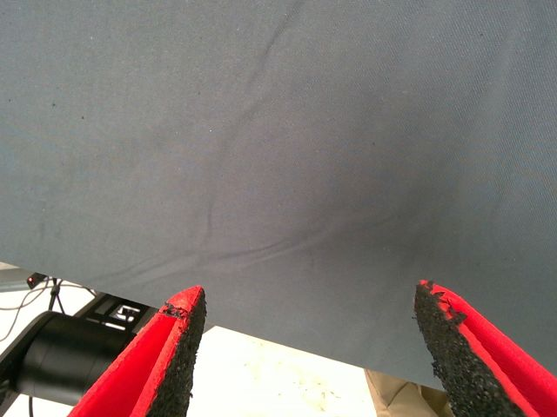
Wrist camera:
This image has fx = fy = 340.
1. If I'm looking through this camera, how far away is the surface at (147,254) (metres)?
0.260 metres
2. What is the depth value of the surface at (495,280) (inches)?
10.0 inches
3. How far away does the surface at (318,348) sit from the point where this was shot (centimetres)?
29.1 centimetres
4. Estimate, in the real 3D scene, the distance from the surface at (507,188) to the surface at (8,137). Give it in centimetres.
34.2 centimetres
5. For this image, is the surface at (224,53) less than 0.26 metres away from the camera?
Yes
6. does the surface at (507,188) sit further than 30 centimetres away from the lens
No
